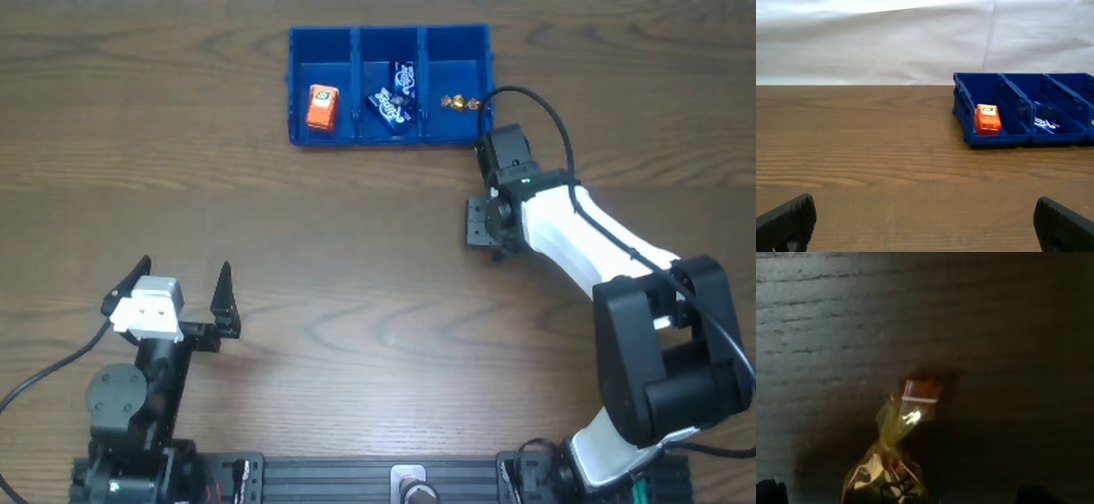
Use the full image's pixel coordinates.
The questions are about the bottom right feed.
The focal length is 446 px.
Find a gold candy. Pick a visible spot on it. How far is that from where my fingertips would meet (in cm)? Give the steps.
Where the fingertips would meet: at (908, 484), depth ≈ 9.9 cm
Gold candy: at (885, 499), depth ≈ 8.5 cm
Forward = object depth − fingertip depth = 8.5 − 9.9 = -1.4 cm
Right of the fingertips ≈ -0.4 cm
Down from the fingertips ≈ -0.2 cm
Distance = √(forward² + right² + down²) = √((-1.4)² + (-0.4)² + (-0.2)²) = 1.5 cm
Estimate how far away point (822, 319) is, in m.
0.10
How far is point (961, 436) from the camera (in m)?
0.10
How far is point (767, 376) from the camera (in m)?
0.10
